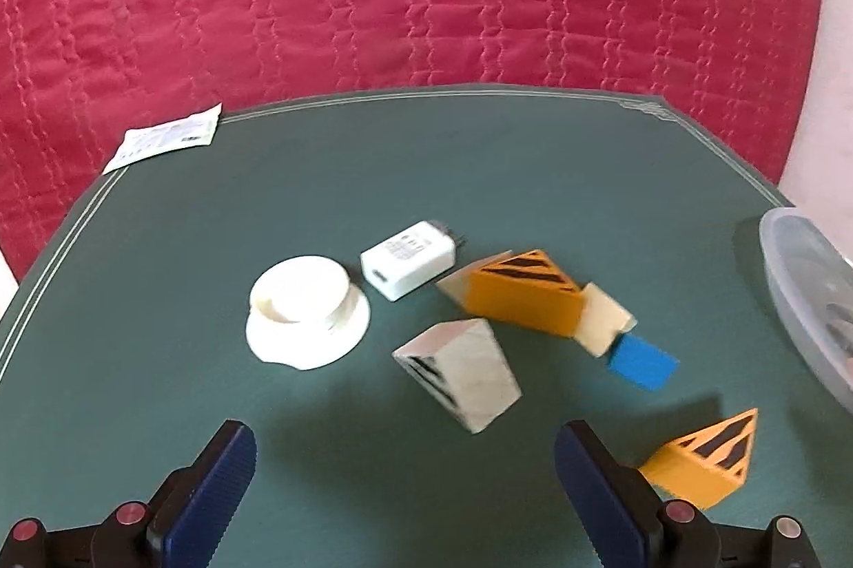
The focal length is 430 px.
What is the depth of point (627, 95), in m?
0.509
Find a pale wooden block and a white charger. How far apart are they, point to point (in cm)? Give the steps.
Pale wooden block: pixel (457, 359), depth ≈ 17.3 cm
White charger: pixel (403, 262), depth ≈ 22.1 cm
Offset across the image ≈ 5.0 cm
Depth offset = 22.1 - 17.3 = 4.8 cm
Total distance = √(offset across the image² + depth offset²) = √(5.0² + 4.8²) = 6.9 cm
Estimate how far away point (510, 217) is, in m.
0.284
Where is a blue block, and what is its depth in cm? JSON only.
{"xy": [636, 359], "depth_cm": 17.8}
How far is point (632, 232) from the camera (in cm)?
27.2
